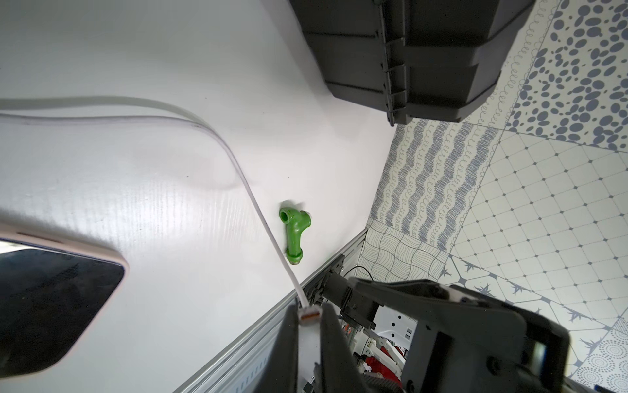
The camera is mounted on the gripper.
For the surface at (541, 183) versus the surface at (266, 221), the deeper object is the surface at (541, 183).
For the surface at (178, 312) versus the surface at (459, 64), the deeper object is the surface at (178, 312).
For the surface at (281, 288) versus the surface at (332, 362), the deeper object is the surface at (281, 288).
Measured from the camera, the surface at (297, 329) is 0.079 meters away.
